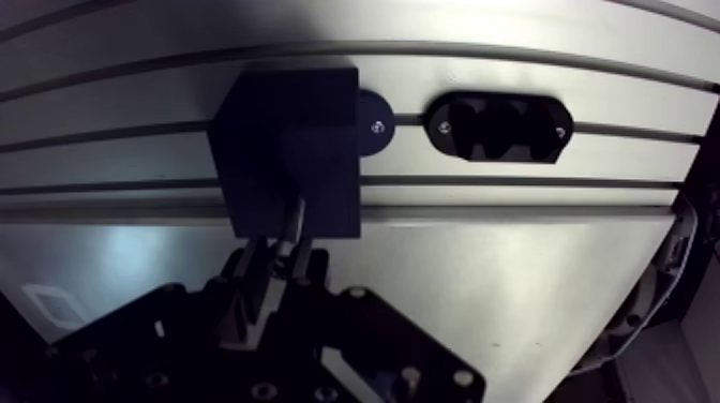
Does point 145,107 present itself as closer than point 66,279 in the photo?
Yes

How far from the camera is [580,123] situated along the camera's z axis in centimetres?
26.4

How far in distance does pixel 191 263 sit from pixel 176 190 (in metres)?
0.077

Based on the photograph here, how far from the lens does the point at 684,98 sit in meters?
0.232

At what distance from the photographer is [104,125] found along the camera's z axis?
260 millimetres

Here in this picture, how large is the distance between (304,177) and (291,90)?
0.051 metres

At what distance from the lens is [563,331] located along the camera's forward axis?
41.7 cm

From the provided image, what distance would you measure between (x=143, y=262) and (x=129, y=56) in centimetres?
20.2

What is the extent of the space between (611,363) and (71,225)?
263.8 cm

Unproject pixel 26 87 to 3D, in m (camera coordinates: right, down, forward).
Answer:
(-0.263, -0.100, 0.238)

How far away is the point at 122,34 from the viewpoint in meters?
0.214

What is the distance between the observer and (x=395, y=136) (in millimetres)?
269

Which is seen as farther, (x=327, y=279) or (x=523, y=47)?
(x=523, y=47)

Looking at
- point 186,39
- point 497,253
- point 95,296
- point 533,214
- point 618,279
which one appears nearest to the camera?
point 186,39

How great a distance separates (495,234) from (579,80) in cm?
13.8

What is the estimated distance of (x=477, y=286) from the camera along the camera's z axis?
1.190 feet

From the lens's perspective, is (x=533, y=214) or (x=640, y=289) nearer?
(x=533, y=214)

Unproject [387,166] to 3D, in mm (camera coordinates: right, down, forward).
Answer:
(22, -32, 286)

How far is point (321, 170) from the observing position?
206 mm

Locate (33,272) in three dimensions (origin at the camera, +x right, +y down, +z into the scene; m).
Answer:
(-0.381, 0.071, 0.372)

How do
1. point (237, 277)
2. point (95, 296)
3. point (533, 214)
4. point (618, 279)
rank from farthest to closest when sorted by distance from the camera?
point (95, 296), point (618, 279), point (533, 214), point (237, 277)

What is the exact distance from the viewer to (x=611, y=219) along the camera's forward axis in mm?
304

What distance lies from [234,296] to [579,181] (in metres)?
0.281
